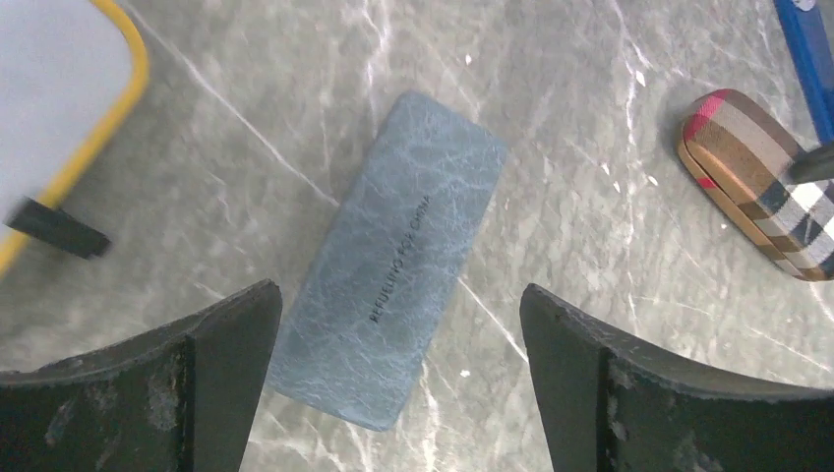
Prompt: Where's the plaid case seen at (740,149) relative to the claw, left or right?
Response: Right

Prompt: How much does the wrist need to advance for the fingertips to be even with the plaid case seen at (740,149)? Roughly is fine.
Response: 0.14 m

